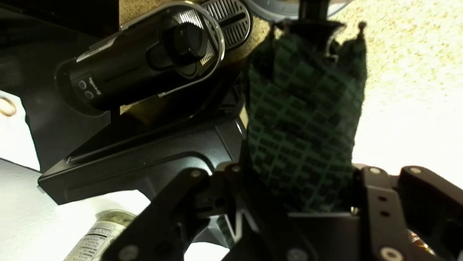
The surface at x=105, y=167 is 0.31m above the counter.
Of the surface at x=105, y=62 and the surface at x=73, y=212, the surface at x=73, y=212 is higher.
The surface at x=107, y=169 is 0.31m above the counter.
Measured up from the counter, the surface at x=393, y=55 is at 0.00m.
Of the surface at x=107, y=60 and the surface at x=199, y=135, the surface at x=107, y=60 is lower.
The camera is 0.55m above the counter.
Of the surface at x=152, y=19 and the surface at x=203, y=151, the surface at x=152, y=19 is lower.
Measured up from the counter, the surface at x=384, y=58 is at 0.00m.
